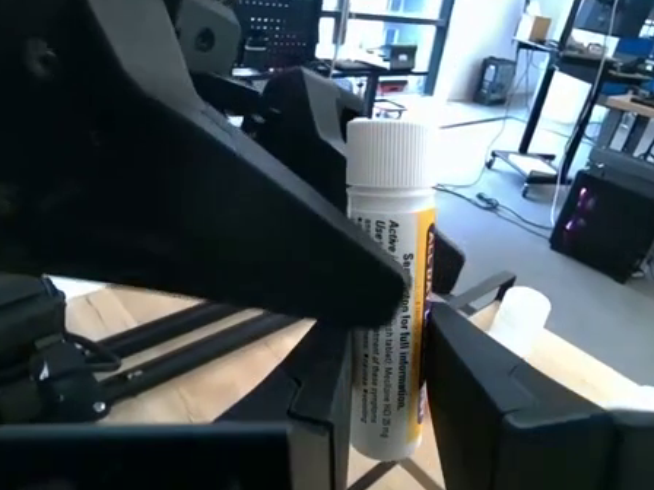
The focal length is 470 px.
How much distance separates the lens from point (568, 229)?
2.708 metres

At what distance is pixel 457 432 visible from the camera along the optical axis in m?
0.075

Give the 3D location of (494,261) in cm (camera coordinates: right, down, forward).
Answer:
(90.2, 9.0, 251.8)

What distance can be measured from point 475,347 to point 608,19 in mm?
3952

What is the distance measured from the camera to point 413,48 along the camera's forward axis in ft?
9.173

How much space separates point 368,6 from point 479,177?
6.479 feet

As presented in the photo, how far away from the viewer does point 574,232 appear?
268.5cm

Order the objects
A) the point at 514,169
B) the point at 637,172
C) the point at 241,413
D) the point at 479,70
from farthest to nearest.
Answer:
the point at 479,70 → the point at 514,169 → the point at 637,172 → the point at 241,413

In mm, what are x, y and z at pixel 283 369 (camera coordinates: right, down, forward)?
(-6, 19, 72)

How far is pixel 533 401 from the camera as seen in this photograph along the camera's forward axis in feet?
0.205

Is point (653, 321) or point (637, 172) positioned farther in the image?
point (637, 172)

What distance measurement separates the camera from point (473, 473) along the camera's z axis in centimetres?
6.9

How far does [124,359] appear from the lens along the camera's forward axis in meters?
0.495

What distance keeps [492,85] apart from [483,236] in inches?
128.15

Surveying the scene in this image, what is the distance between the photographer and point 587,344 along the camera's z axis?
1.988 metres

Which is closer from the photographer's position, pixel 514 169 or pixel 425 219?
pixel 425 219

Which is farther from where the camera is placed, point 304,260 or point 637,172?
point 637,172

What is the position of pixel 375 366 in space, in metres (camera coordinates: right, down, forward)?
(0.010, 0.025, 0.097)

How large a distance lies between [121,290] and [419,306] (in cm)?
58.0

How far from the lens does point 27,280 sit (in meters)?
0.366

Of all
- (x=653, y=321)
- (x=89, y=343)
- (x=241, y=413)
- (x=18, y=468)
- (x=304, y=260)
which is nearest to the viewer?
(x=18, y=468)
